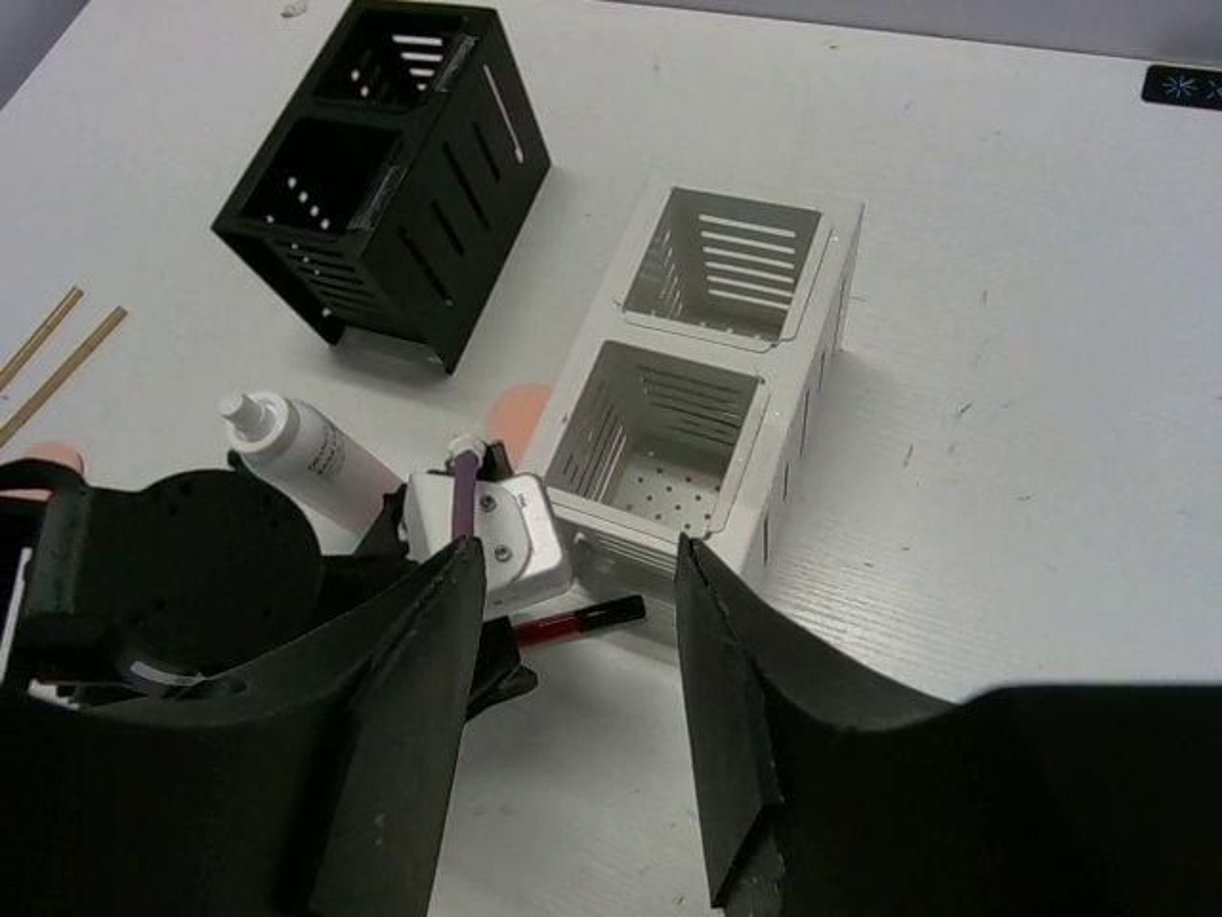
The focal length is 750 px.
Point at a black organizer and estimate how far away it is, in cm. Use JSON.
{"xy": [379, 209], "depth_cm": 40.5}
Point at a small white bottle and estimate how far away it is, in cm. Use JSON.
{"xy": [281, 438], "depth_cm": 35.4}
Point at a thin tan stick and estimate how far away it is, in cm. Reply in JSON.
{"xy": [117, 316], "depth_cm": 59.6}
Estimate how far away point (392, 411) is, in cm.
51.0
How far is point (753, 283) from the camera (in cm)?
41.8
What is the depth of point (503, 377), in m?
0.503
